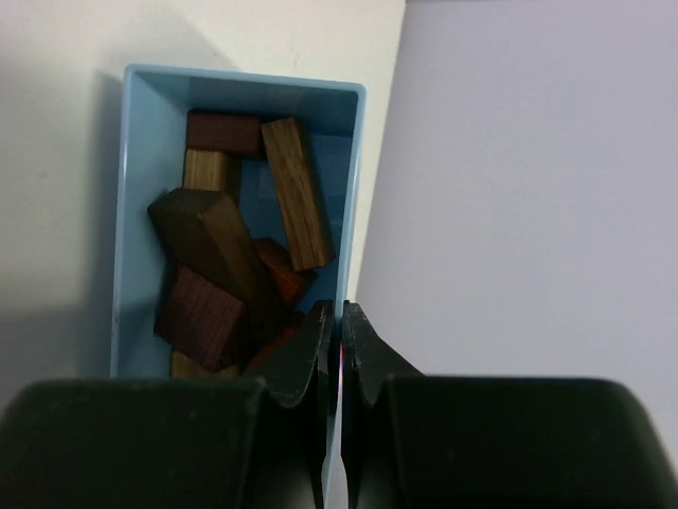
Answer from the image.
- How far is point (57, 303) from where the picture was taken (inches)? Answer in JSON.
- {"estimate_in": 5.1}
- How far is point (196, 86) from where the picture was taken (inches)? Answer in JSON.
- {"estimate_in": 5.1}
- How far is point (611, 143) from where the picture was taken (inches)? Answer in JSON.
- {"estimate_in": 19.6}
